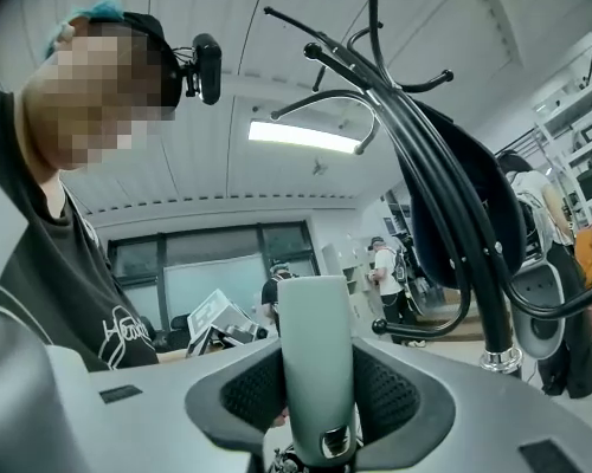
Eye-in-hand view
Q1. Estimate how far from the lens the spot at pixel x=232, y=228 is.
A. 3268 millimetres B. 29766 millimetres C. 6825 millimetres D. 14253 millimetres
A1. A

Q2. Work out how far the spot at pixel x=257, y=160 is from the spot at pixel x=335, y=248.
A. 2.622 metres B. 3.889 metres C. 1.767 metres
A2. C

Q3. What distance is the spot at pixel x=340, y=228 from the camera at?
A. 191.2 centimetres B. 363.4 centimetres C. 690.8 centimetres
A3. B

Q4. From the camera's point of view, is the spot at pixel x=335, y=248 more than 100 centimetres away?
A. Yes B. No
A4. A

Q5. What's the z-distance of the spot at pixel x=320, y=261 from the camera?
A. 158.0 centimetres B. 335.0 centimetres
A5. B

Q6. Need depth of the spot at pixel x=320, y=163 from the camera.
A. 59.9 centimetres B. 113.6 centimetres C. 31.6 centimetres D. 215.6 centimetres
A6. D

